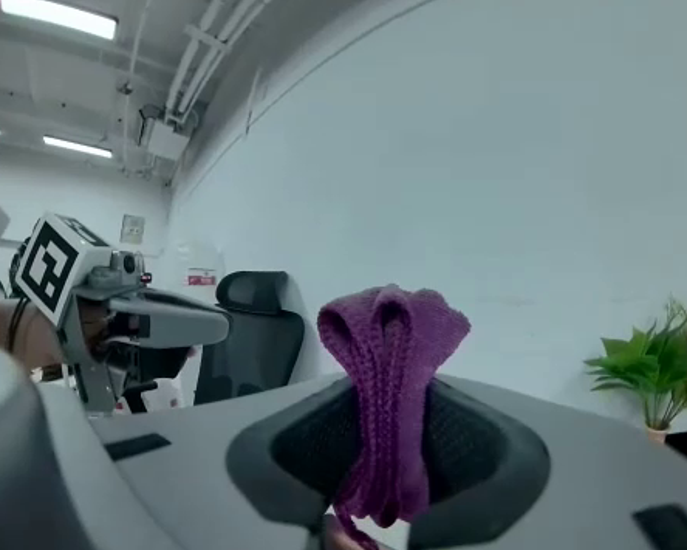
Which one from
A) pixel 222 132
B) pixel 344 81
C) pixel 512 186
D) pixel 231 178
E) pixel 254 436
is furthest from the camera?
pixel 222 132

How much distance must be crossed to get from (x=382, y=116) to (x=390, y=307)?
753 millimetres

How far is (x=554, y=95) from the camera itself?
0.290 m

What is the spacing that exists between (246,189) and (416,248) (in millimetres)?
1161

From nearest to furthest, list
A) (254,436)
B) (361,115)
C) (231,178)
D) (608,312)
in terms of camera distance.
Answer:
(254,436)
(608,312)
(361,115)
(231,178)

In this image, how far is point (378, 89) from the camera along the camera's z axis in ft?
2.156

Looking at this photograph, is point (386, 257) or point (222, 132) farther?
point (222, 132)

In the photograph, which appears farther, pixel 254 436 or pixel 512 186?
pixel 512 186

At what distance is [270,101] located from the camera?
1279 mm

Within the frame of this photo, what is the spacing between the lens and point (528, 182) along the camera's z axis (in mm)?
353

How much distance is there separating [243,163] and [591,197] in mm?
1696

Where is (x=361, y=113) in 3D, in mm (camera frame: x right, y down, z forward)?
(40, -554, 703)

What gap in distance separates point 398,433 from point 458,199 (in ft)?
1.673

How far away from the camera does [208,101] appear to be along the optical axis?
2472 millimetres

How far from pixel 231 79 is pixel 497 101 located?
2967mm

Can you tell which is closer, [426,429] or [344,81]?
[426,429]

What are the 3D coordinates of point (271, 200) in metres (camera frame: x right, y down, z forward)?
(-0.347, -0.342, 1.079)

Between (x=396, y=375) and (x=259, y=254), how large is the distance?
1.139 meters

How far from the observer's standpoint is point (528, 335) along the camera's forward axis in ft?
1.163

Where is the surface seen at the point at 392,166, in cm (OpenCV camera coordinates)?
(12.8, -30.4, 60.1)

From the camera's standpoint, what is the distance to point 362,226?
0.668m

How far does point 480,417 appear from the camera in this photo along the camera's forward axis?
5.7 centimetres

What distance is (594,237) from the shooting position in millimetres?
265
